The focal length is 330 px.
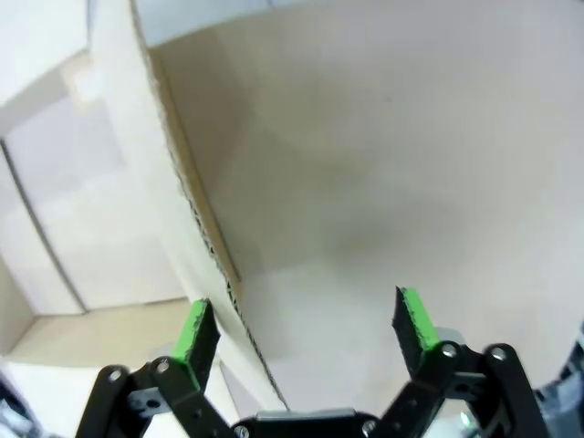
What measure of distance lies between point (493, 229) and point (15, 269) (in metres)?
0.607

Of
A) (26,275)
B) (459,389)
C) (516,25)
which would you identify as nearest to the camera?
(459,389)

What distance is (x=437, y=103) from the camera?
0.855 feet

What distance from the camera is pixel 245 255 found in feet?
1.091

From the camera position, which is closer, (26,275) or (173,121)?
(173,121)

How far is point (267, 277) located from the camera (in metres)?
0.342

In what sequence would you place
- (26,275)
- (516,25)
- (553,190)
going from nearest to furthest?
(516,25)
(553,190)
(26,275)

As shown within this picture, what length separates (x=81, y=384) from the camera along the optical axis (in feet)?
0.930

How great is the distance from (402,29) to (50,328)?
53.3cm

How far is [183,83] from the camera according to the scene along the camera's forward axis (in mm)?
261

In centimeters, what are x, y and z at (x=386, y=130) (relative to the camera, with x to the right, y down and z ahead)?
(8.2, -8.2, 27.4)

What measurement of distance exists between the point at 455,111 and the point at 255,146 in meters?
0.182

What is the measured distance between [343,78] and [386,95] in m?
0.039

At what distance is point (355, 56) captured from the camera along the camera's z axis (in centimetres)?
24.8

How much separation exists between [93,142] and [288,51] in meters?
0.204

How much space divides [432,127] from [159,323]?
1.083ft

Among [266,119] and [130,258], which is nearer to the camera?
[266,119]

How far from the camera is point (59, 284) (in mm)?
352

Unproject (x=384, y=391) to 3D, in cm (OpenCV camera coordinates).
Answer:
(13.1, 23.5, 42.1)

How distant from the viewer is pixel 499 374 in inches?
3.45

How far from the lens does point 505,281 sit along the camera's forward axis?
0.335 m

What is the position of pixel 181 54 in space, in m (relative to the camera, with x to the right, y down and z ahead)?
(-0.096, -0.147, 0.250)

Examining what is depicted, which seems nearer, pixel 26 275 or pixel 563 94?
pixel 563 94
